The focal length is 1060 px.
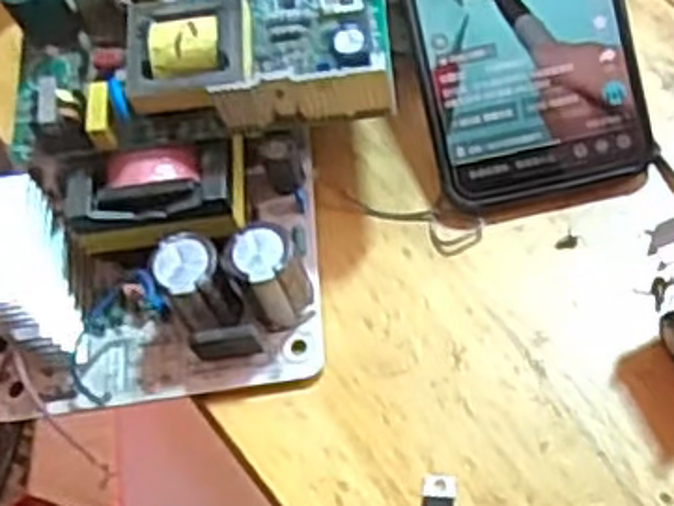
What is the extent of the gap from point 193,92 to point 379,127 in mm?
90

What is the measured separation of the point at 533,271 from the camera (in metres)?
0.369

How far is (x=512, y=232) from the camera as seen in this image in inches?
14.82

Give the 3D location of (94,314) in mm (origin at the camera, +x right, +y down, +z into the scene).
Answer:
(-82, 20, 382)

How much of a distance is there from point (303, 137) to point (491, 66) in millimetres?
77

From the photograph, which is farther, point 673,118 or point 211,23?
point 673,118

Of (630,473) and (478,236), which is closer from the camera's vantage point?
(630,473)

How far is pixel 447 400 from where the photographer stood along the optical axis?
13.93 inches

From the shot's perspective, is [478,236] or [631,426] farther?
[478,236]

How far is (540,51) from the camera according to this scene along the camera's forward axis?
36.7 centimetres

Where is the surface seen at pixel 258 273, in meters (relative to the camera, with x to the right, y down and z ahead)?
(-0.024, 0.006, 0.338)

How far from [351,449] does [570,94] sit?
0.142 metres

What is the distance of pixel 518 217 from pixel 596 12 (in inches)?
3.09

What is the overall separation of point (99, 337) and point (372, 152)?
0.379ft

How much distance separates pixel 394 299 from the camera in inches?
14.68

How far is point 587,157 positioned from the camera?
1.213 ft

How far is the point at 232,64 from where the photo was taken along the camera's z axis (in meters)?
0.337

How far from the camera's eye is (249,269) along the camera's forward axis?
1.116ft

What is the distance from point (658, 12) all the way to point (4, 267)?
25.6 cm

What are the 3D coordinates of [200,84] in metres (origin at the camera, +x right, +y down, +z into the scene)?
(-0.042, -0.052, 0.334)

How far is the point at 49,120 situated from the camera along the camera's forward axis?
1.117 ft
